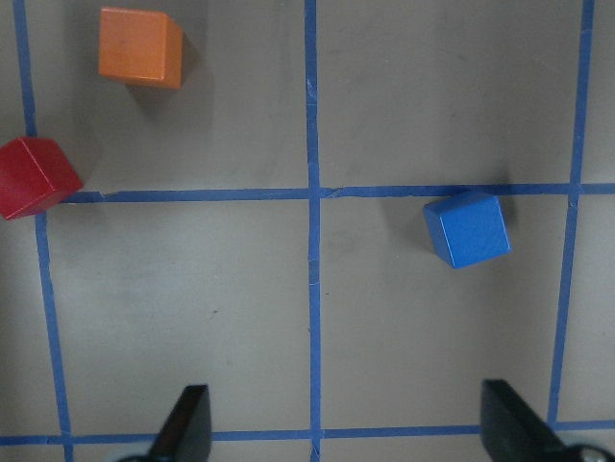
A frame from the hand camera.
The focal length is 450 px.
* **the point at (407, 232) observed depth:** 408 mm.
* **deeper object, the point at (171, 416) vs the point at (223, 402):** The point at (223, 402).
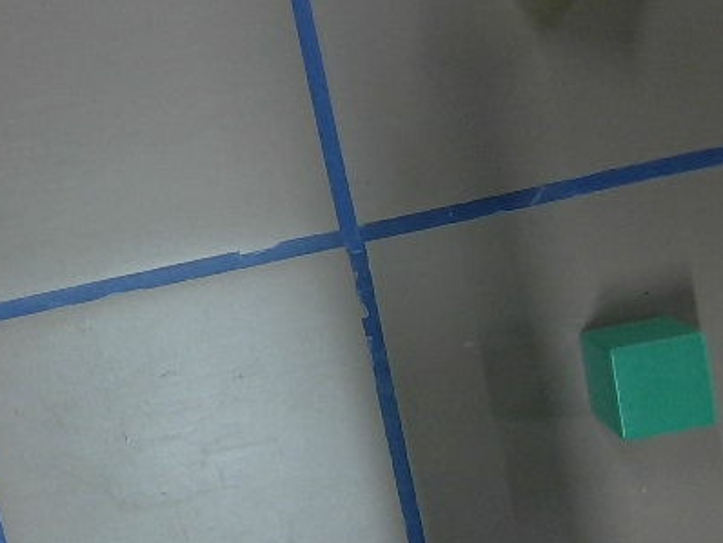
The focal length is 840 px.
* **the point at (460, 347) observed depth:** 477 mm.
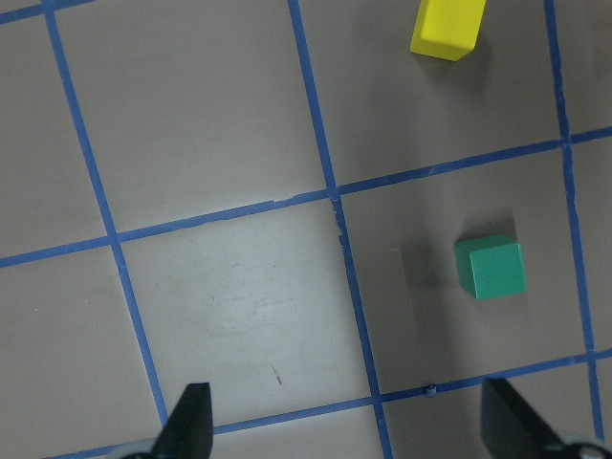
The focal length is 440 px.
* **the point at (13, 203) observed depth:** 467 mm.
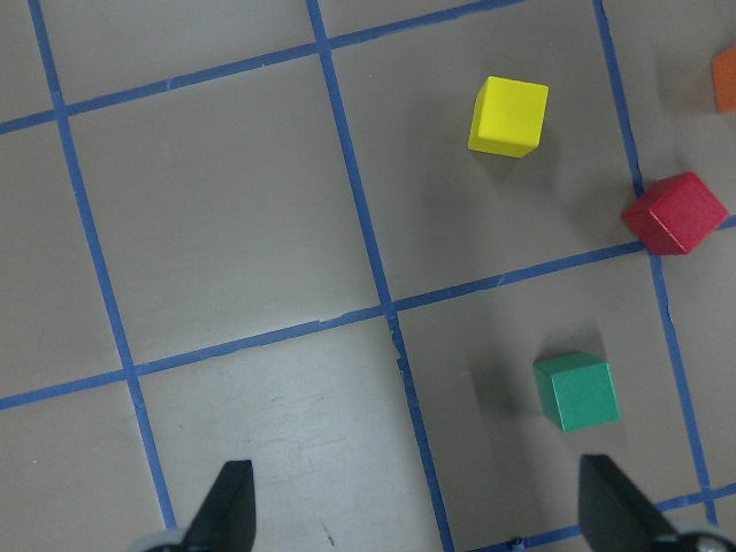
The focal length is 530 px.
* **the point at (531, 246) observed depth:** 476 mm.
